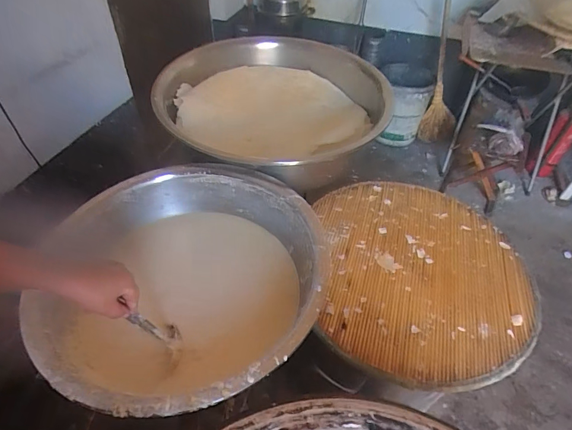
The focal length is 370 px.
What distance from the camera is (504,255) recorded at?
0.931 meters

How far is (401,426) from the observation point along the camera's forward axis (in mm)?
487

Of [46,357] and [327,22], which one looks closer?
[46,357]

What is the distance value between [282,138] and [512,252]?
2.489 ft

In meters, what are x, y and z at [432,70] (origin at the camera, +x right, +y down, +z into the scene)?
(0.807, -0.794, 2.014)

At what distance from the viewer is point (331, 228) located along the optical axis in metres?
0.974

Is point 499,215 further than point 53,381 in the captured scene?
Yes

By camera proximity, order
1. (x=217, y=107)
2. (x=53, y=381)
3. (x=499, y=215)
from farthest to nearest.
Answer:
(x=499, y=215) > (x=217, y=107) > (x=53, y=381)

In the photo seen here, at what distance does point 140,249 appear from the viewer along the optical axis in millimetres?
839

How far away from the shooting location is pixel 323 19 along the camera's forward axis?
6.804 feet

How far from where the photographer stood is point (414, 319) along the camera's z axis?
0.801 m

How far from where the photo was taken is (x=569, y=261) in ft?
5.387

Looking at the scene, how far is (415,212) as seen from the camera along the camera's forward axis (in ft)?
3.367

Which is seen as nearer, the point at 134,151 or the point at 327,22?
the point at 134,151

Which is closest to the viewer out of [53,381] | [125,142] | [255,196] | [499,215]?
[53,381]

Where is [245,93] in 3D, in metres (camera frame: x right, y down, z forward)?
(-0.134, -0.405, 1.217)

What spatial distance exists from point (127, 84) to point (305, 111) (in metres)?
0.766

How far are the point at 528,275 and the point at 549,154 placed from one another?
1.273 metres

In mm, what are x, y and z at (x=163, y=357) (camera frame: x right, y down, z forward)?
(-234, 272, 697)

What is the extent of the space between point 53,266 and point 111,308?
0.322 ft

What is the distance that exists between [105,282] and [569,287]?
1.802 metres

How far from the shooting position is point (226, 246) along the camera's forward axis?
0.900m

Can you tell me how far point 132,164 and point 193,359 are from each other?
1.001 m
